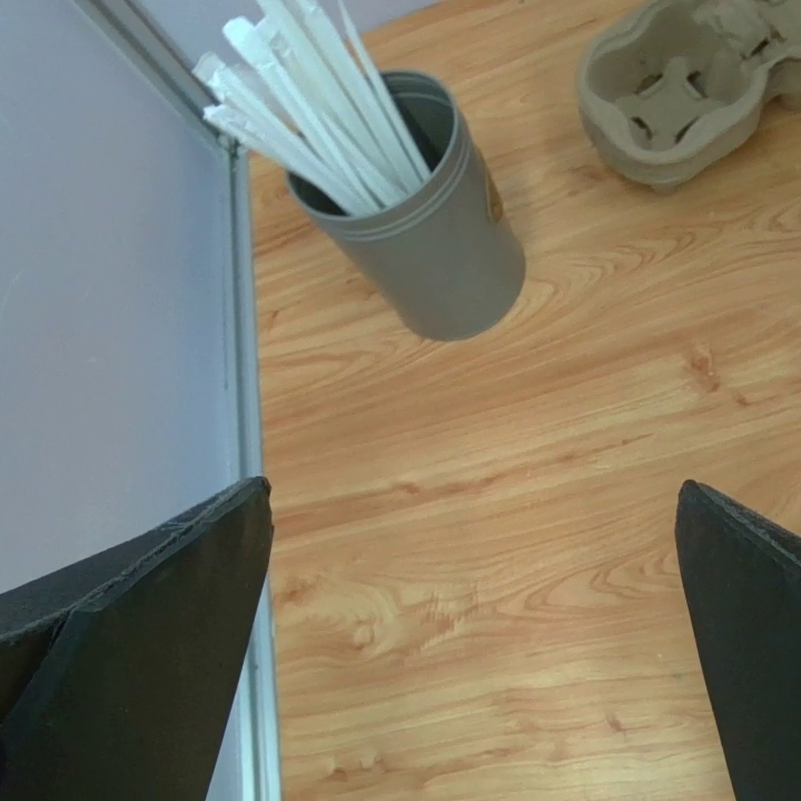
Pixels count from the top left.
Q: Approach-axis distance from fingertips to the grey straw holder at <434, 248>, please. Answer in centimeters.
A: Around 26.5 centimeters.
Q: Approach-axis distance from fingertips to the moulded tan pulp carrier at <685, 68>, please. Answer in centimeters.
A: Around 40.7 centimeters.
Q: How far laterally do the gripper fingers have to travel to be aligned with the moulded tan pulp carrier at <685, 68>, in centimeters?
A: Right by 13.8 centimeters.
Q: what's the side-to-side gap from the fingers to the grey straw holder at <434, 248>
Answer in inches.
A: Left by 1.0 inches.
